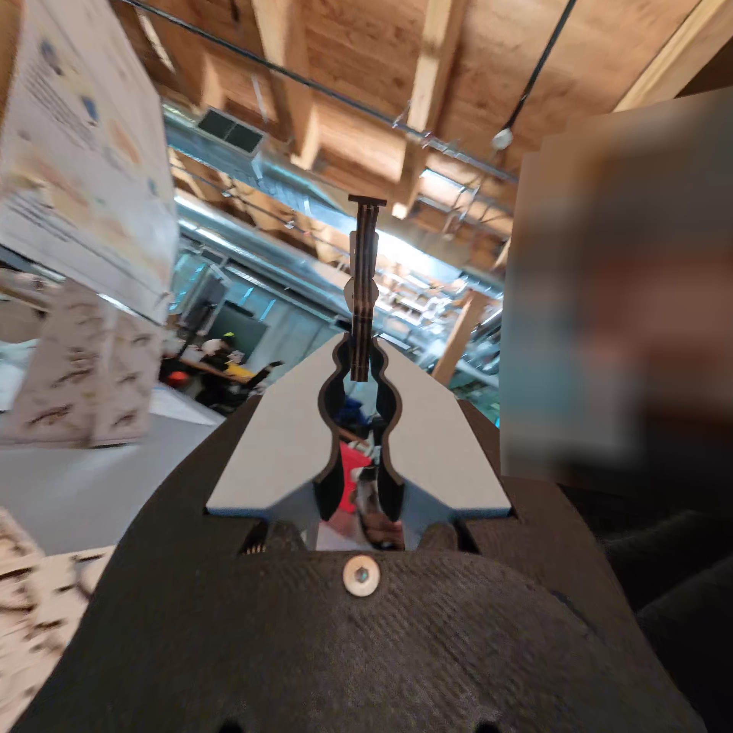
how far apart the surface at (225, 67) and the surface at (631, 65)
(Unit: centimetres)
=> ~352.6 cm
How distant is the surface at (85, 451) from the surface at (379, 638) (centimetres)?
=> ~42.9 cm
closest to cam between the surface at (379, 638) and the surface at (85, 451)?
=> the surface at (379, 638)
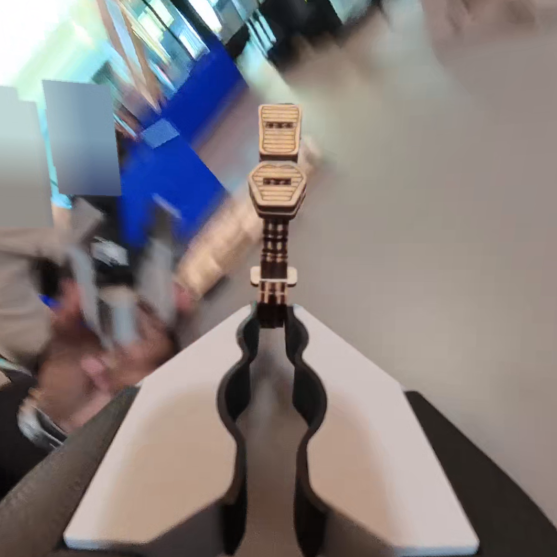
how far apart the surface at (6, 265) and the surface at (440, 121)
(Unit: centimetres)
=> ~109.6 cm
How distant is the surface at (404, 231) from the surface at (548, 435) (centimetres)?
=> ~14.9 cm
closest to cam between the surface at (440, 121) and the surface at (161, 438)?
=> the surface at (161, 438)
